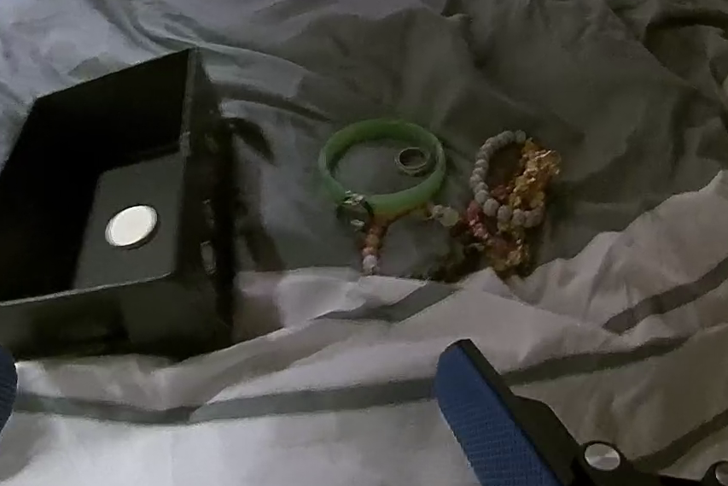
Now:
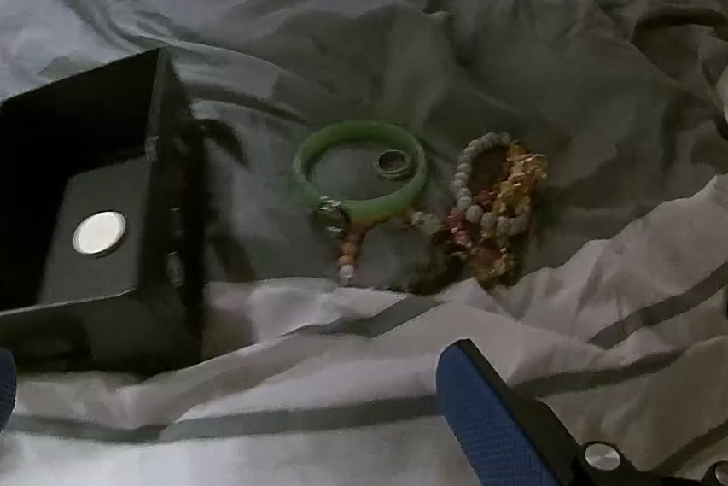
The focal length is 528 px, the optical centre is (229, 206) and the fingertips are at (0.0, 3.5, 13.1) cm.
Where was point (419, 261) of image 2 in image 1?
[439, 251]
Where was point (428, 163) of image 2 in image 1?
[446, 160]
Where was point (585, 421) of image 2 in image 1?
[595, 404]
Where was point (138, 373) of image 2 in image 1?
[172, 356]
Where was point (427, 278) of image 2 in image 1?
[446, 266]
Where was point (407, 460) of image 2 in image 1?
[428, 437]
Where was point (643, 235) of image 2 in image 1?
[651, 227]
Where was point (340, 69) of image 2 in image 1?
[363, 70]
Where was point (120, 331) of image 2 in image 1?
[156, 316]
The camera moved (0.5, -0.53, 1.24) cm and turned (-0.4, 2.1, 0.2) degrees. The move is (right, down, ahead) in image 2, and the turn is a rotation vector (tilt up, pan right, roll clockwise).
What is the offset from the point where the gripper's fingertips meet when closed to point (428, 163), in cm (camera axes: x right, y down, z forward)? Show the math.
Match in image 1: (446, 160)
Lens distortion: small
Corrected for the turn = (446, 160) rotated by (0.4, -2.1, -0.2) degrees = (424, 156)
Disparity in y = 156 - 163 = -7 px, too small to triangulate
Depth ≈ 27.9 cm
Right of the camera ≈ 11.1 cm
Down from the camera ≈ -2.4 cm
From the fingertips = (right, down, depth) - fingertips = (11.1, -2.4, 27.9) - (0.0, 3.5, 13.1) = (11.1, -5.9, 14.8) cm
Between the fingers? no
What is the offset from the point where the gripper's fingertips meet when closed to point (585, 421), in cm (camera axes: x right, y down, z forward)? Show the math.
Match in image 1: (595, 404)
Lens distortion: too large to triangulate
Depth ≈ 15.4 cm
Right of the camera ≈ 13.5 cm
Down from the camera ≈ 8.2 cm
From the fingertips = (right, down, depth) - fingertips = (13.5, 8.2, 15.4) - (0.0, 3.5, 13.1) = (13.5, 4.7, 2.3) cm
Between the fingers? no
